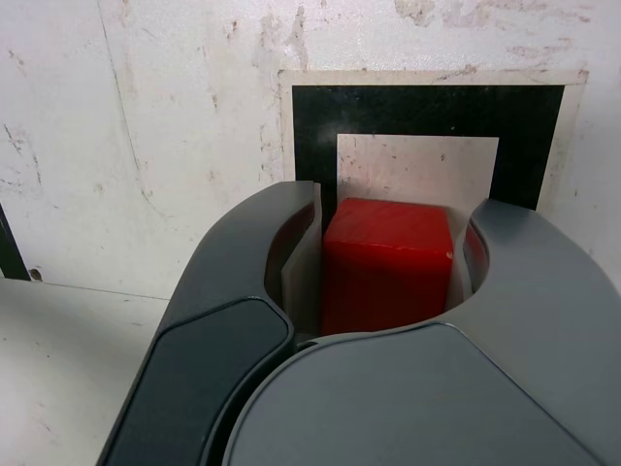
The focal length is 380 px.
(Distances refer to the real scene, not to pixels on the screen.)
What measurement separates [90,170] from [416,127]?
0.154 metres

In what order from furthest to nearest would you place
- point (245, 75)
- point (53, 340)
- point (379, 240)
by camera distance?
1. point (53, 340)
2. point (245, 75)
3. point (379, 240)

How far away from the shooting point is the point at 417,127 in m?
0.142

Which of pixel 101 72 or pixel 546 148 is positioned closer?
pixel 546 148

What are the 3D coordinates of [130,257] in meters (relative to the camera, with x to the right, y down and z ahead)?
(-0.095, 0.013, 0.202)

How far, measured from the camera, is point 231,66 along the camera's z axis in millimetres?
148

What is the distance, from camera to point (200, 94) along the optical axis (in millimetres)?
156

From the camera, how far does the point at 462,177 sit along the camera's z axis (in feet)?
0.478

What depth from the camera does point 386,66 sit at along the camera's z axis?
0.136 meters

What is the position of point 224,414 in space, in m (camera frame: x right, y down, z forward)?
(-0.013, 0.028, 0.059)

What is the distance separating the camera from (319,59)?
14.0 cm

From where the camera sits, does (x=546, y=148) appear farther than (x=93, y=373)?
No

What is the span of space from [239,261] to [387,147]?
0.086m

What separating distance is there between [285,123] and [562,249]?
107 millimetres

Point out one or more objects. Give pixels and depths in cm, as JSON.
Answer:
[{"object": "red cube", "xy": [387, 265], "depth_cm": 12.0}]

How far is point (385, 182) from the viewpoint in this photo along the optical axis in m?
0.153

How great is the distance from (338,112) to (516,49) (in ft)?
0.208

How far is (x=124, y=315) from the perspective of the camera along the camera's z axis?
0.726 ft
